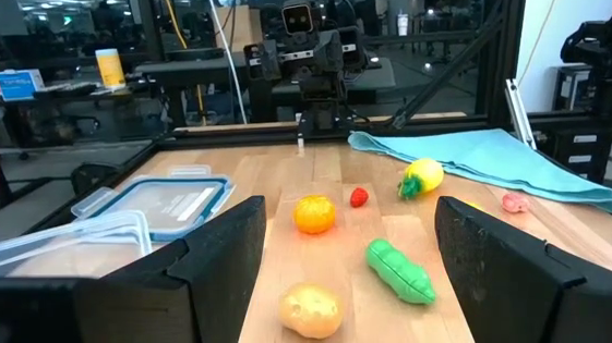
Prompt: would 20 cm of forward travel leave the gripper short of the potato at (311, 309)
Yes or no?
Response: no

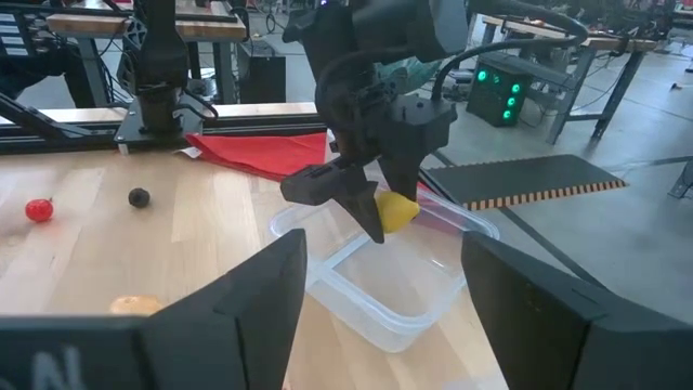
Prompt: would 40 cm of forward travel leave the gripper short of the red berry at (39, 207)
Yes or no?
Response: no

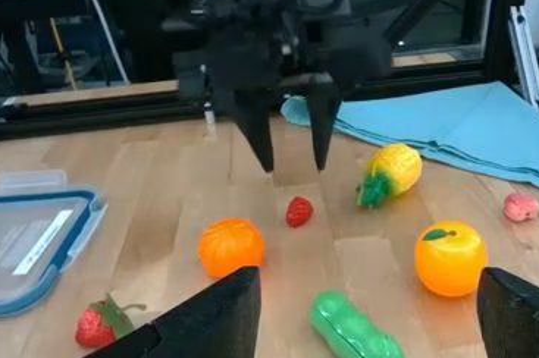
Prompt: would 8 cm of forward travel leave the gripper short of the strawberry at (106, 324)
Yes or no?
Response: yes

